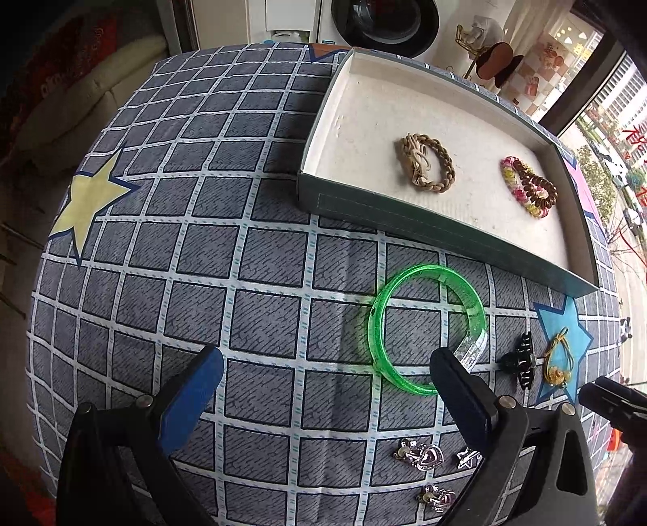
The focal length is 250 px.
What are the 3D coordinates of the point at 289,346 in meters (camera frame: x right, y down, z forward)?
(-0.020, 0.037, 0.128)

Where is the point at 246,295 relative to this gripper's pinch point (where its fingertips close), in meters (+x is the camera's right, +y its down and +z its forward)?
(-0.044, -0.024, 0.004)

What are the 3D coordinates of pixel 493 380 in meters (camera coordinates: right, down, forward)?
(0.114, 0.071, 0.132)

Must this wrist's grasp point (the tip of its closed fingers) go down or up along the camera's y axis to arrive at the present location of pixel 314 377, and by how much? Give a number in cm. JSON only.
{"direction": "down", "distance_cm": 1.9}

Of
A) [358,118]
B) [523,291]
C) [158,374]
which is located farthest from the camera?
[358,118]

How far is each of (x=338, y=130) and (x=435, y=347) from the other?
6.86 inches

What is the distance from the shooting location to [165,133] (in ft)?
0.548

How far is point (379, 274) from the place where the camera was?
14.6 cm

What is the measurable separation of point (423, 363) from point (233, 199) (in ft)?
0.516

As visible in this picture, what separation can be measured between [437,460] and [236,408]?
12.6cm

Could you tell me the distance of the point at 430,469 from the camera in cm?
11.2

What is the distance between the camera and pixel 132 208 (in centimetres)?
14.3

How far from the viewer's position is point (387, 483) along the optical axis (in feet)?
0.354

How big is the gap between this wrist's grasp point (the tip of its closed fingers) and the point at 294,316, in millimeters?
22

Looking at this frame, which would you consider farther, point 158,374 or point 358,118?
point 358,118

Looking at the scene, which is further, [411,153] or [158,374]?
[411,153]

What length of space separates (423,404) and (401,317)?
0.179 ft

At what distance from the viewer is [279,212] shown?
15.1 cm

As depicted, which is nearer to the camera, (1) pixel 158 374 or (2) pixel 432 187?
(1) pixel 158 374

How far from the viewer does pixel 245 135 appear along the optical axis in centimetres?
17.1

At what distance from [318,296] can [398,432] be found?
93mm

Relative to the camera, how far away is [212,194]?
15.2cm

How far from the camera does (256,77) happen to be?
19.9 cm

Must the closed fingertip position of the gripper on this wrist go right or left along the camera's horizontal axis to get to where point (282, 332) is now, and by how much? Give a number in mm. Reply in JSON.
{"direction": "left", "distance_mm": 24}

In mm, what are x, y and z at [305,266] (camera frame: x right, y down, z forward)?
(-12, -6, 142)

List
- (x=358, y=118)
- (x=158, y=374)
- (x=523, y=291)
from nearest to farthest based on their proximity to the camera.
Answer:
(x=158, y=374) < (x=523, y=291) < (x=358, y=118)

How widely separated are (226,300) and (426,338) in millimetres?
118
